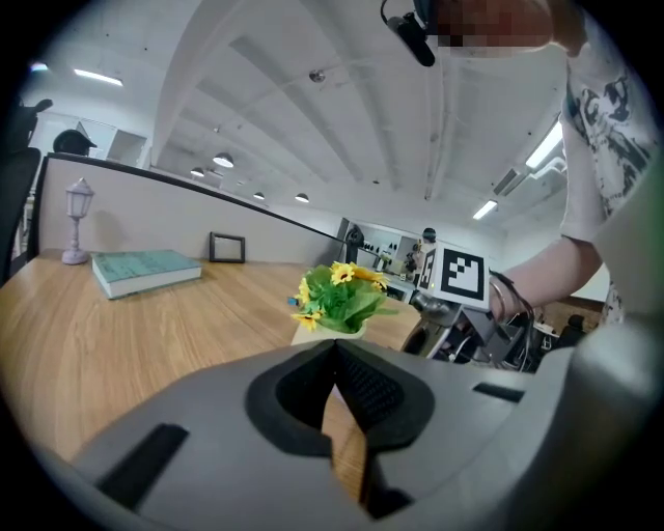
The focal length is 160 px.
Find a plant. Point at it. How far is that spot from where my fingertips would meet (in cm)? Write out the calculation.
Where the fingertips would meet: pixel (343, 334), depth ≈ 11.0 cm
Plant: pixel (337, 298), depth ≈ 20.5 cm
Ahead = object depth − fingertip depth = 20.5 − 11.0 = 9.5 cm
Right of the fingertips ≈ -0.1 cm
Down from the fingertips ≈ -0.6 cm
Total distance = √(ahead² + right² + down²) = √(9.5² + (-0.1)² + (-0.6)²) = 9.5 cm
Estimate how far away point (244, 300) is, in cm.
32.8
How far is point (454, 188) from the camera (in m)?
3.386
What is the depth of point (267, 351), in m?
0.204
